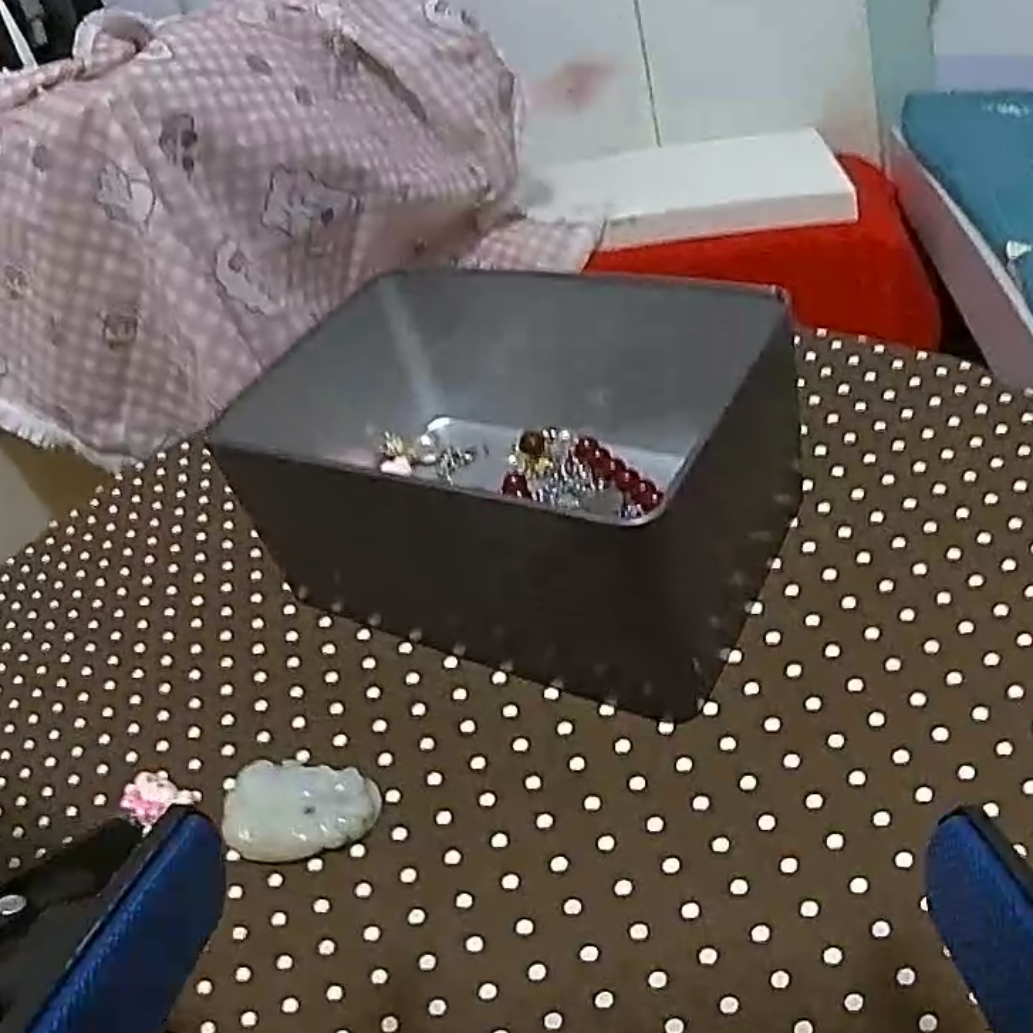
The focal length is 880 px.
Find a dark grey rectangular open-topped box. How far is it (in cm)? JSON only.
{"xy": [625, 614], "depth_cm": 19.1}
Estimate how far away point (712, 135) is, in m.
1.34
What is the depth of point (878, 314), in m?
1.19
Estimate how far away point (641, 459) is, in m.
0.29
